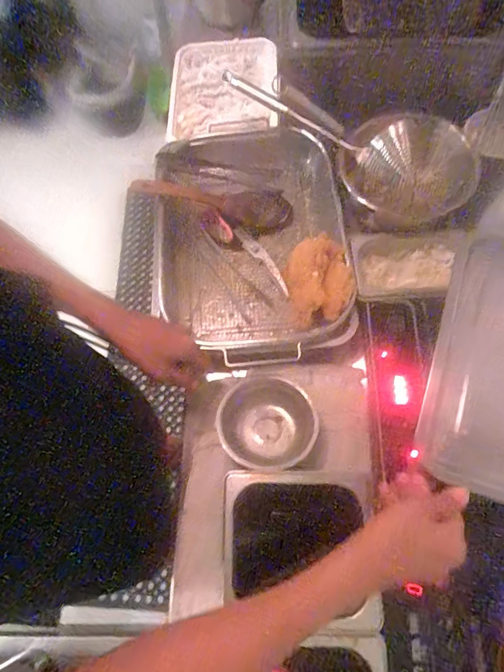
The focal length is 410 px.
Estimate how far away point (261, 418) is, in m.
0.56
